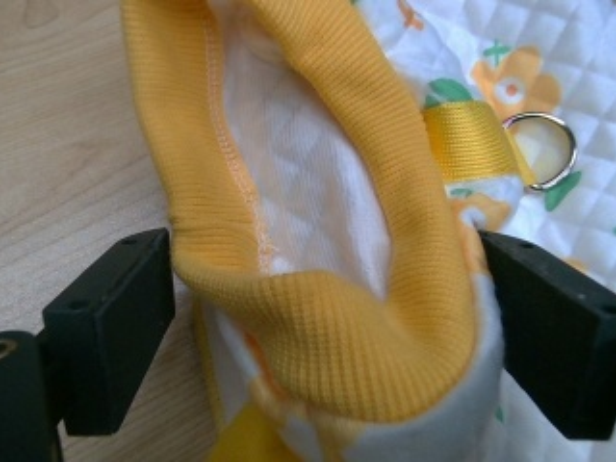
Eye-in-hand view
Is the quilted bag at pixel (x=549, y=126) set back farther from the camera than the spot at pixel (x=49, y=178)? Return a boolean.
True

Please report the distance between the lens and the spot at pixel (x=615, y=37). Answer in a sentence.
The spot at pixel (x=615, y=37) has a depth from the camera of 135 millimetres.

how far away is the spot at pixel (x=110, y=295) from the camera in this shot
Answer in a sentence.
In camera coordinates, the spot at pixel (x=110, y=295) has a depth of 65 millimetres.

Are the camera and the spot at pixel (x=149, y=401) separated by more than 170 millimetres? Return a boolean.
False

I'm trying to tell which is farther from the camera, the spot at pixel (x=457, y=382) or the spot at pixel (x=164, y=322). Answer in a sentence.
Of the spot at pixel (x=457, y=382) and the spot at pixel (x=164, y=322), the one with the larger depth is the spot at pixel (x=164, y=322).

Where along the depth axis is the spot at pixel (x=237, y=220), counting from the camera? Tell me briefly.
The depth of the spot at pixel (x=237, y=220) is 89 millimetres.

